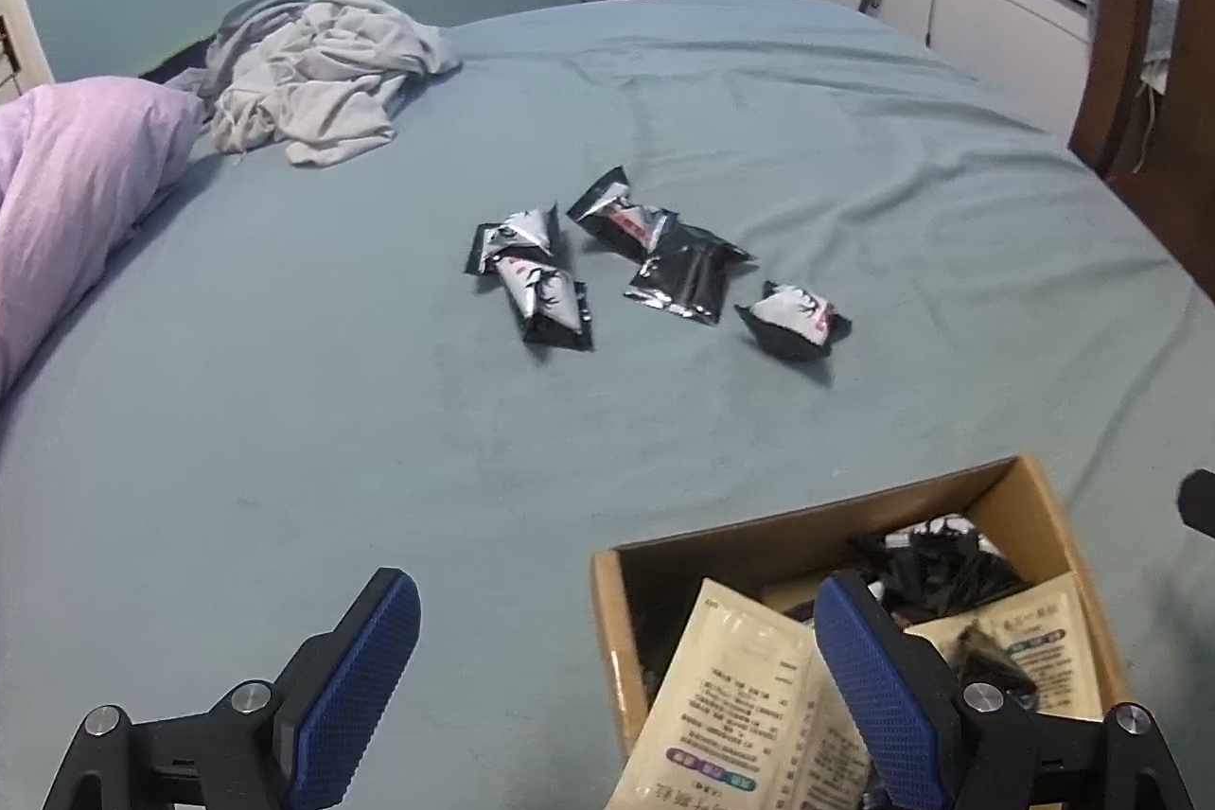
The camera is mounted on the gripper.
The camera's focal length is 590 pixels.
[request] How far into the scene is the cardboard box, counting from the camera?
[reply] 18.8 cm.
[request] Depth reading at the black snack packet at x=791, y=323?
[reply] 28.6 cm.
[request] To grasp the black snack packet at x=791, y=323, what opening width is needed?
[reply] 4.6 cm.
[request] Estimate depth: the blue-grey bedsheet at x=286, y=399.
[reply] 30.4 cm.
